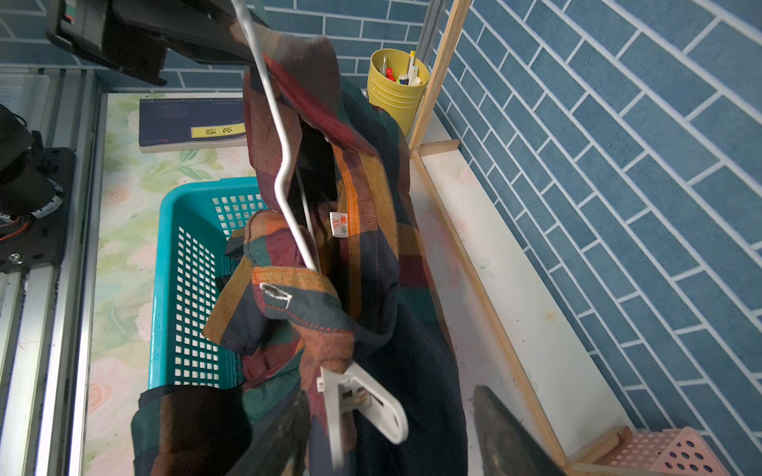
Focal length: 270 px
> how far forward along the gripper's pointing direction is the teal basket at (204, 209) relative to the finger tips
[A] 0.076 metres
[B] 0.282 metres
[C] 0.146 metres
[B]
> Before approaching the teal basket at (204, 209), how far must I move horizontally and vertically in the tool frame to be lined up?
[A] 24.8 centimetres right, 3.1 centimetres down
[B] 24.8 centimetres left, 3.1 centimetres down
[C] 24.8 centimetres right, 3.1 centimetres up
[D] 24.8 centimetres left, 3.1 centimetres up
[B]
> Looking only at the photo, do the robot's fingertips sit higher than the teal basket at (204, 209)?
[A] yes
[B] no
[B]
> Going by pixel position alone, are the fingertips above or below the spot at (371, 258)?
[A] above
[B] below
[B]
